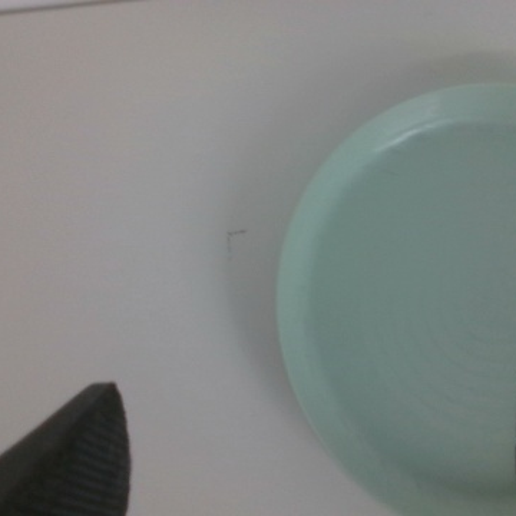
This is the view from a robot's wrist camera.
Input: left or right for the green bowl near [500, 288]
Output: right
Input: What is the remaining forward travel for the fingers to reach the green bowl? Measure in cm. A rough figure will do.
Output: About 17 cm.
